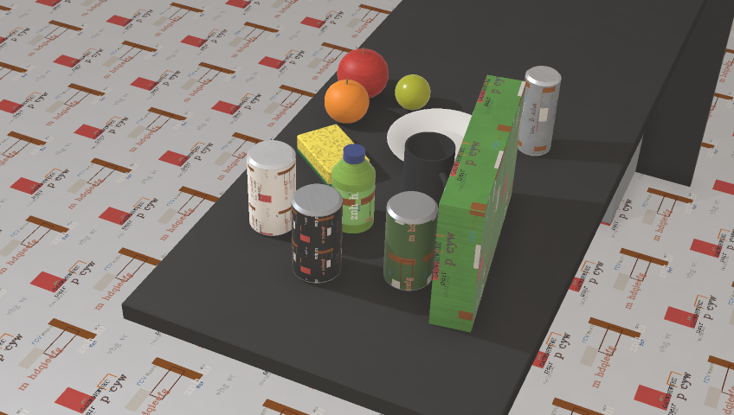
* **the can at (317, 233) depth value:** 147 centimetres
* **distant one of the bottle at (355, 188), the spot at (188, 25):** The spot at (188, 25)
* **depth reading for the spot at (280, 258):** 157 centimetres
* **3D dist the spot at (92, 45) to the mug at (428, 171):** 238 centimetres
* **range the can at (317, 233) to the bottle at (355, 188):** 12 centimetres
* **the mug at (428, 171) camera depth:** 157 centimetres
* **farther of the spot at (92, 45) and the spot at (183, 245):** The spot at (92, 45)
